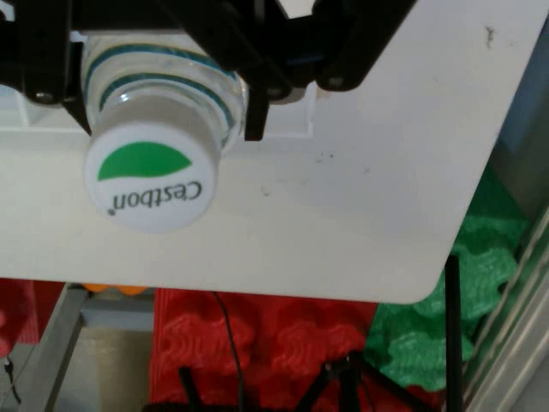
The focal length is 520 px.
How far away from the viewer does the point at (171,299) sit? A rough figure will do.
Looks like 673 mm.
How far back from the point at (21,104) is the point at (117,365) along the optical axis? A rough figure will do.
By about 1119 mm.
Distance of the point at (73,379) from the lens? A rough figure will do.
Depth: 1492 mm.
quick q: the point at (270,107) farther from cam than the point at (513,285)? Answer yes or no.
no
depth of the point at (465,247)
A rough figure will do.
About 612 mm.
